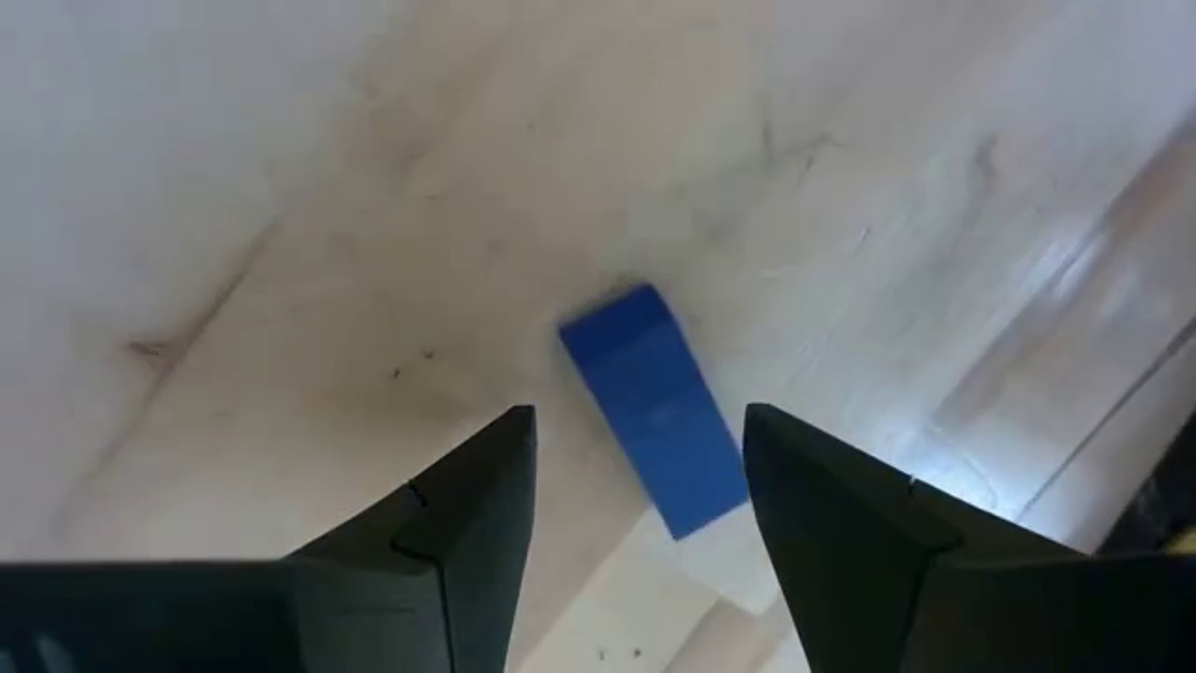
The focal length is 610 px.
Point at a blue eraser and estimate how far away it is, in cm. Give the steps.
Location: (625, 343)
Edge pixels: (615, 436), (705, 386)
Apparent size = √((705 - 615)² + (436 - 386)²) = 103 px
Physical size ≈ 1.9 cm
Depth = focal length × physical size / apparent size = 610 × 1.9 / 103 = 11.3 cm
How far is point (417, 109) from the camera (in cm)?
9.6
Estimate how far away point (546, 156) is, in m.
0.103
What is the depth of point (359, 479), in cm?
11.2
